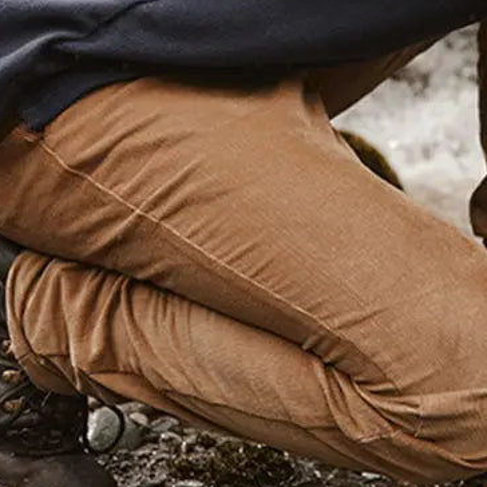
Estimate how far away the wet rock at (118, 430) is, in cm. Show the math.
Edges: (87, 430), (149, 430)
Real size ≈ 12.3 cm
Size in pixels = 149 - 87 = 62 px
Focal length ≈ 1590 px
Distance from the camera = focal length · real size / size in pixels = 1590 · 12.3 / 62 = 315.4 cm
